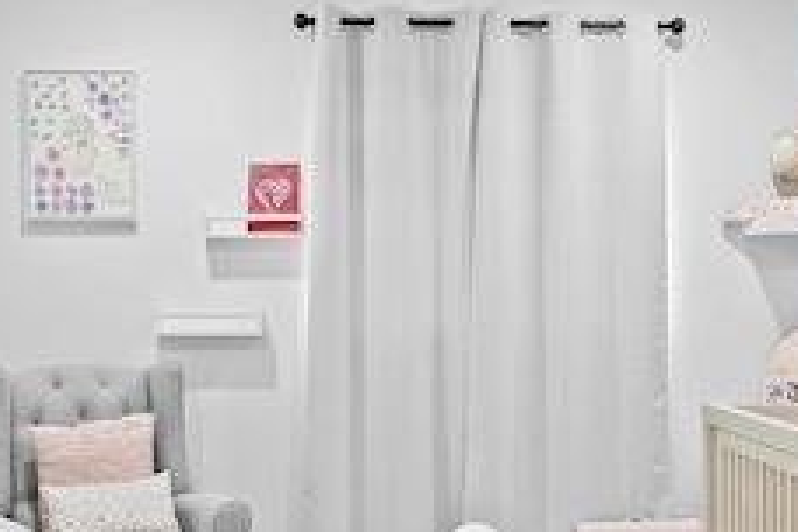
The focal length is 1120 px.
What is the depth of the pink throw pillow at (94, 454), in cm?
339.5
